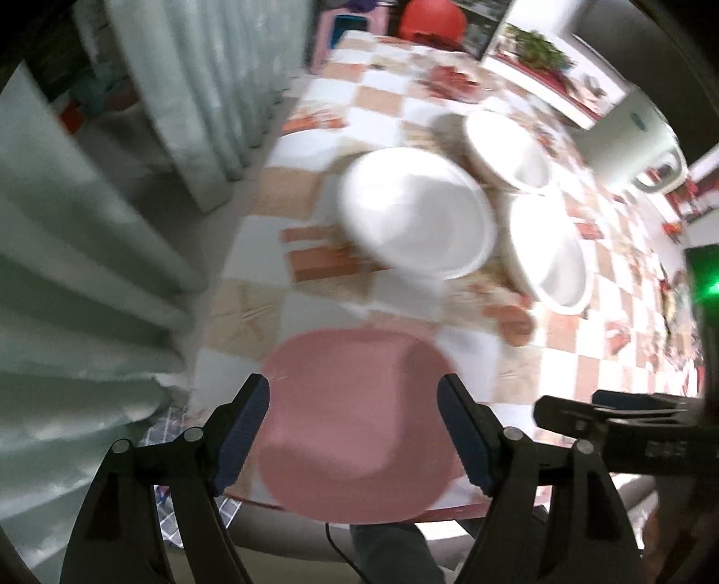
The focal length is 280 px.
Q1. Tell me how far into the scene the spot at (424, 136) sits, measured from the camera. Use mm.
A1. approx. 302 millimetres

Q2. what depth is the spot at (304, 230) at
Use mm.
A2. approx. 249 millimetres

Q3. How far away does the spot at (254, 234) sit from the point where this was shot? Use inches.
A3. approx. 9.5 inches

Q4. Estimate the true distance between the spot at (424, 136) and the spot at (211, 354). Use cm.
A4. approx. 34.9 centimetres

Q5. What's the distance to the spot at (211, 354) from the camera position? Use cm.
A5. approx. 21.2 centimetres

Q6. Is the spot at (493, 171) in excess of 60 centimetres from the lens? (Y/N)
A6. N

